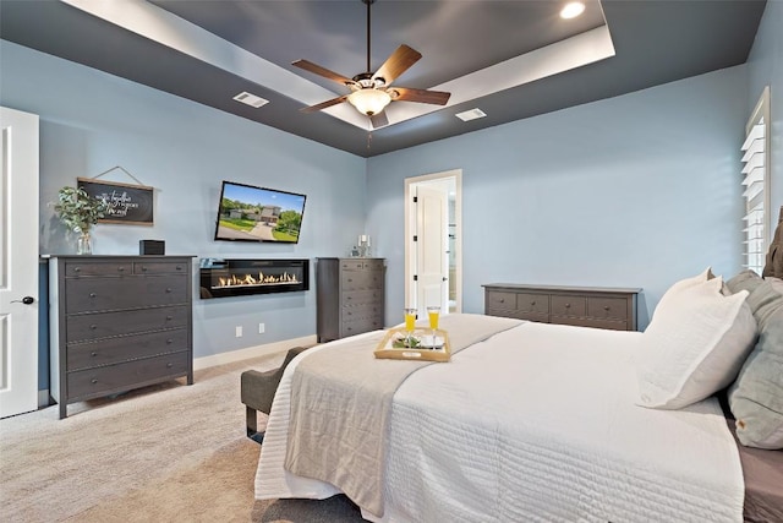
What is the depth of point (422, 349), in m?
1.76
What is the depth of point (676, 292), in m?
1.76
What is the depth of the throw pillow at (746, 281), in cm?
161.8
